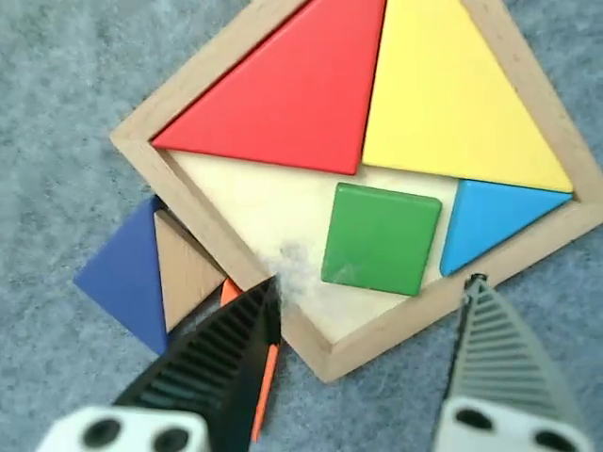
Give me the depth of the surface at 244,395.
(A) 5.9 centimeters (B) 9.6 centimeters
(B) 9.6 centimeters
Give me the depth of the surface at 111,215.
(A) 16.1 centimeters (B) 26.1 centimeters (C) 9.9 centimeters
(A) 16.1 centimeters
Give me the depth of the green square at 382,238.
(A) 27.5 centimeters (B) 51.2 centimeters (C) 14.7 centimeters (D) 95.5 centimeters
(C) 14.7 centimeters
Give me the depth of the tray at 396,319.
(A) 10.2 centimeters (B) 15.9 centimeters (C) 6.5 centimeters
(B) 15.9 centimeters
Give me the depth of the surface at 498,107.
(A) 13.1 centimeters (B) 3.5 centimeters (C) 6.7 centimeters
(A) 13.1 centimeters
Give me the depth of the surface at 147,16.
(A) 6.5 centimeters (B) 29.3 centimeters (C) 62.3 centimeters (D) 13.8 centimeters
(D) 13.8 centimeters
